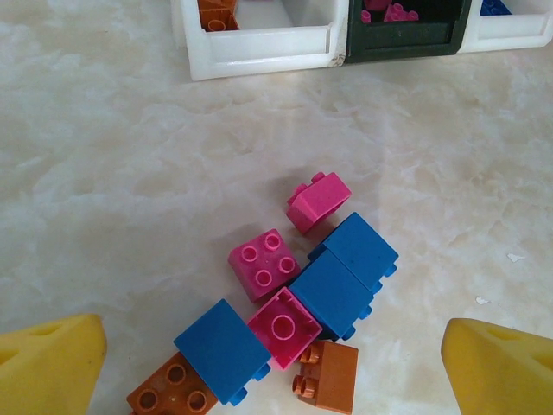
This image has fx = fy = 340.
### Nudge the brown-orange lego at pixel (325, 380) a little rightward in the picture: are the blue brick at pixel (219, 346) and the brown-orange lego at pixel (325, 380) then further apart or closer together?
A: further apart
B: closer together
A: further apart

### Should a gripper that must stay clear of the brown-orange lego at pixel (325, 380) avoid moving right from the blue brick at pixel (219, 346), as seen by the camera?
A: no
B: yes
B: yes

